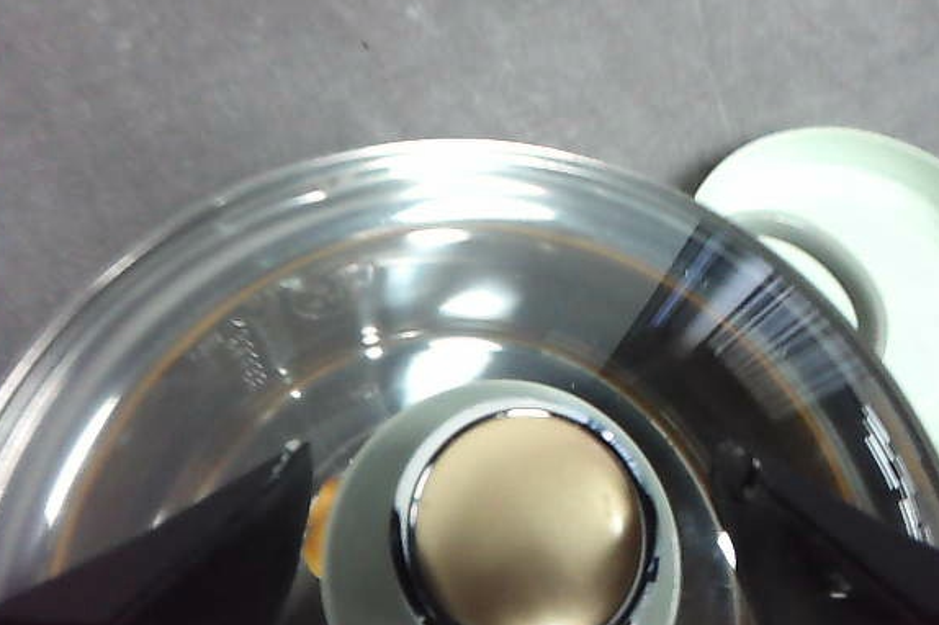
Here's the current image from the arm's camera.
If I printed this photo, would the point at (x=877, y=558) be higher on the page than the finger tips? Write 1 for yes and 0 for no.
0
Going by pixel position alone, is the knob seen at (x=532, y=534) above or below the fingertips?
below
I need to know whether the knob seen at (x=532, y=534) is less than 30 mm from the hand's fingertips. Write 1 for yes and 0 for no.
1
